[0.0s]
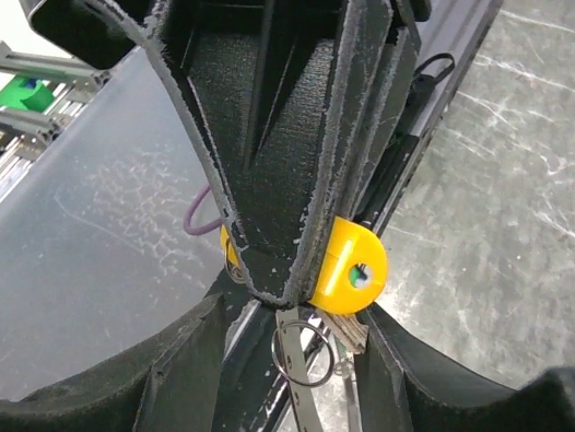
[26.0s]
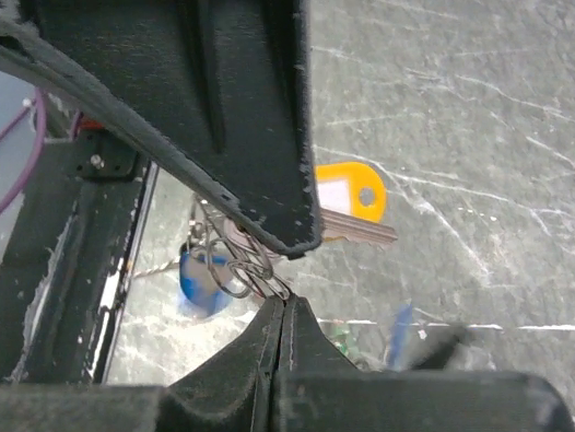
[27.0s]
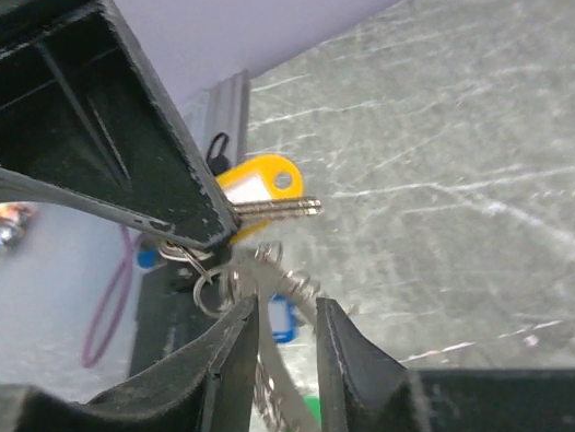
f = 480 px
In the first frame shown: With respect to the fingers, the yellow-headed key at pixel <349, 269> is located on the right.
